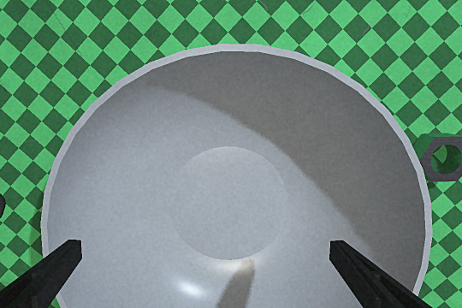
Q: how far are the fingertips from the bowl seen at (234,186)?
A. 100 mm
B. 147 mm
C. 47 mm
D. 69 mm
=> D
